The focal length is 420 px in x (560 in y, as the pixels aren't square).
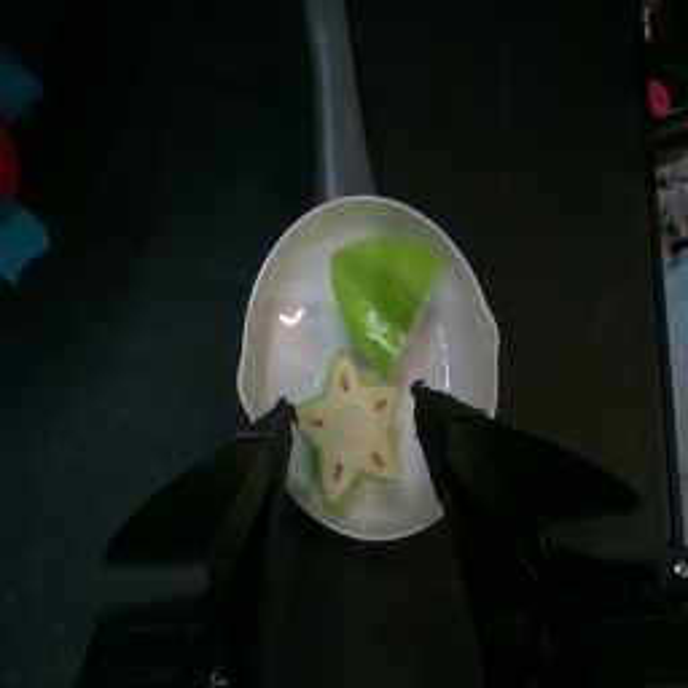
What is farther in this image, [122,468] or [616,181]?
[616,181]

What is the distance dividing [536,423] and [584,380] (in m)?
0.037

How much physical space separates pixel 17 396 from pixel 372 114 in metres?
0.194

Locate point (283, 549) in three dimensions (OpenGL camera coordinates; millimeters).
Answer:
(-28, -68, -187)

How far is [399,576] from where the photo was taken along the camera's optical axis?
19.6 centimetres

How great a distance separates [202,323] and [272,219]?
5.1 cm

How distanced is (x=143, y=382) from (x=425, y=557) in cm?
14.2

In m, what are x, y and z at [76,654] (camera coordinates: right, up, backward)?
(-0.106, -0.091, -0.165)

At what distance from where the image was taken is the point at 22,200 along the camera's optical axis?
0.184 meters

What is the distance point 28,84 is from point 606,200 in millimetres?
308

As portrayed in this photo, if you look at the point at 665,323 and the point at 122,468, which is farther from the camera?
the point at 665,323

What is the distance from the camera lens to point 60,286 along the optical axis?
0.182 metres

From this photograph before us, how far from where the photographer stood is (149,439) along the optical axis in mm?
181

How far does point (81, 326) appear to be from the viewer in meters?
0.182

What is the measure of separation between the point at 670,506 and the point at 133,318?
0.951 feet

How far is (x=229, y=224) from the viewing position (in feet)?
0.661

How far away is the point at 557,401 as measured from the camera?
226mm

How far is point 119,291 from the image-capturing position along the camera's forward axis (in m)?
0.187

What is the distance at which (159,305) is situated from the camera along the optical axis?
0.623 ft

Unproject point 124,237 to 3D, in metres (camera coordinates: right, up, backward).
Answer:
(-0.100, 0.037, -0.191)
